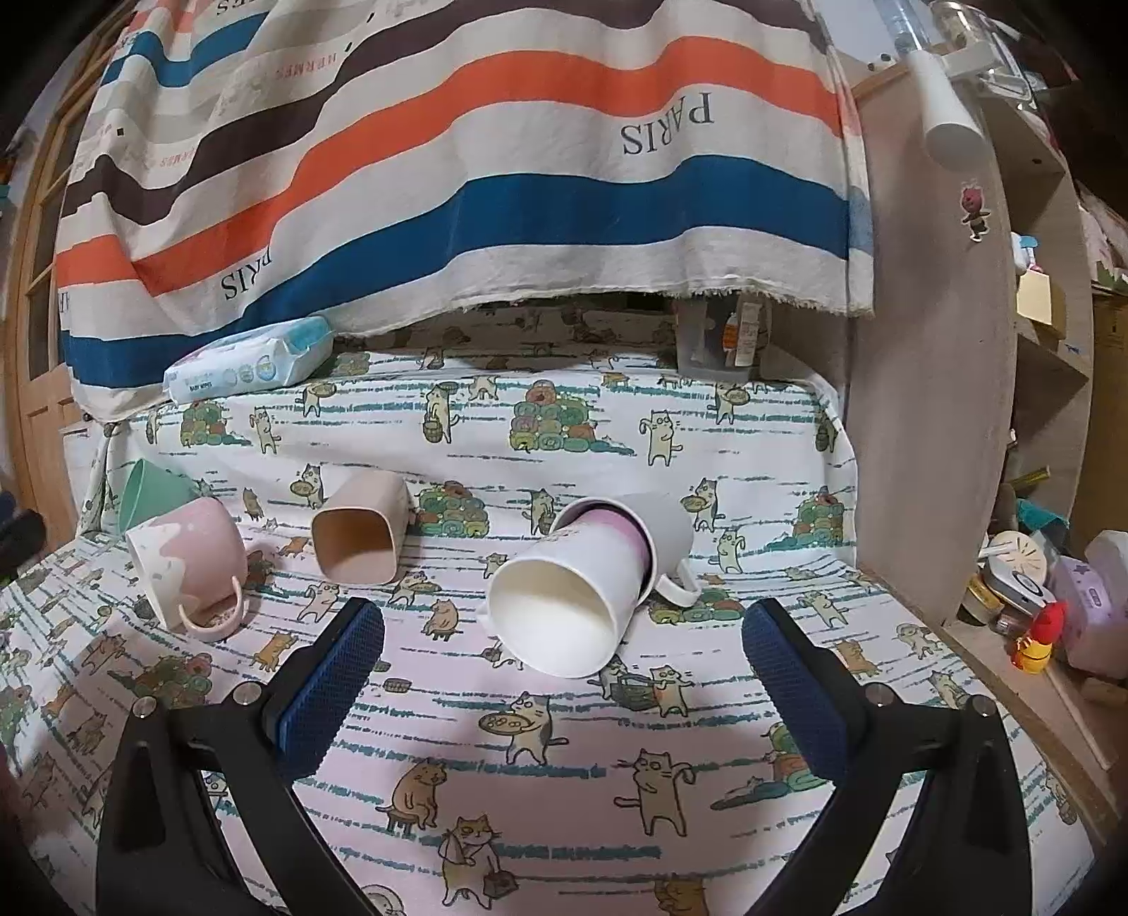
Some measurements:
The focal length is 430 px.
To place the striped cloth at <393, 163> at the horizontal centre of the image, should we move it left or right? Right
Does the white mug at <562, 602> measure more than 5 cm in width? (Y/N) Y
Would a robot that picked up the cartoon-cat printed cloth at <476, 781> and carried it to the white mug need to move it farther from the camera or closer to the camera? Farther
in the photo, does the striped cloth at <393, 163> have to go down or up to get to the cartoon-cat printed cloth at <476, 781>? Down
How do I get the white mug at <562, 602> to the location of the striped cloth at <393, 163>? Answer in camera directions: left/right, up/down, forward/back. Left 16.8 cm, then up 38.9 cm, then forward 6.1 cm
